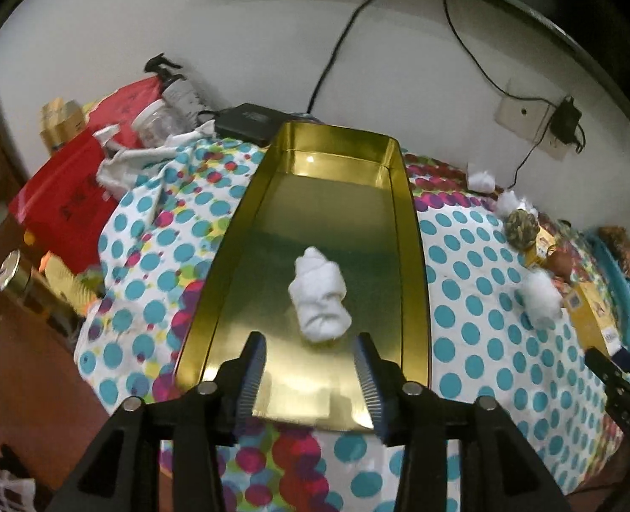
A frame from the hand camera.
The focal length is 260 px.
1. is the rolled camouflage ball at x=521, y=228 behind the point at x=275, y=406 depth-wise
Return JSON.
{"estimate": true}
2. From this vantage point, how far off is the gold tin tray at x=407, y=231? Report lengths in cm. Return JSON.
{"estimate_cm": 24}
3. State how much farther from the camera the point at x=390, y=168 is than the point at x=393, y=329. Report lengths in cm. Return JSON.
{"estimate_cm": 13}
